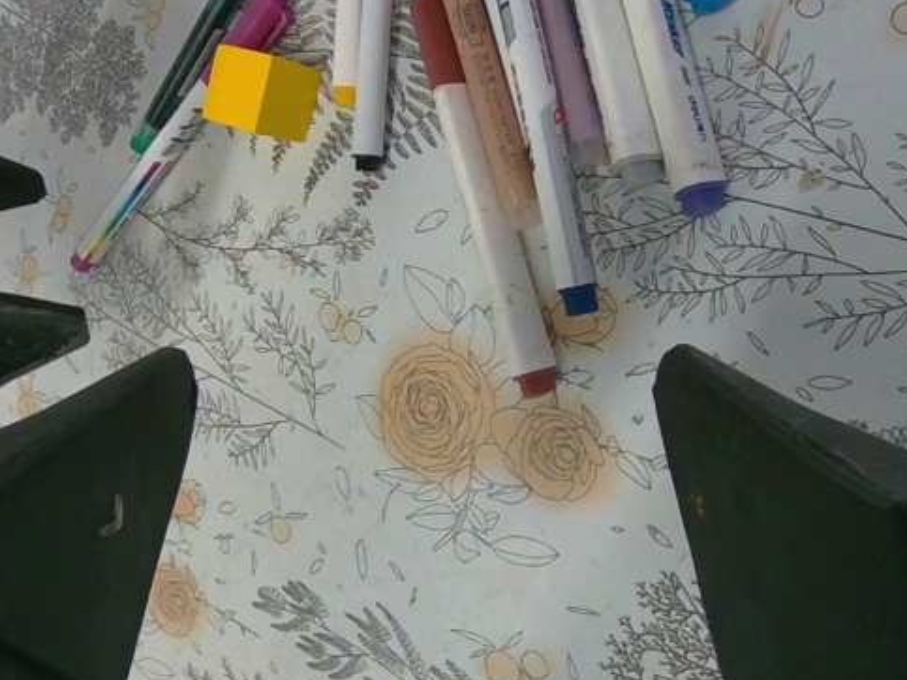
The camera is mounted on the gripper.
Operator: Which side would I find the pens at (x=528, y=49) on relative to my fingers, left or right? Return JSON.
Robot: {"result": "right"}
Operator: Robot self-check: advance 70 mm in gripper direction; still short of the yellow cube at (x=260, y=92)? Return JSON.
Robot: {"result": true}
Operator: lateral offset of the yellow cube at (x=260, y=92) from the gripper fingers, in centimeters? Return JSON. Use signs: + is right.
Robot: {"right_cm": -5.2}
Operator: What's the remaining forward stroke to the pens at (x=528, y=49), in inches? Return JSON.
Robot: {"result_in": 3.9}
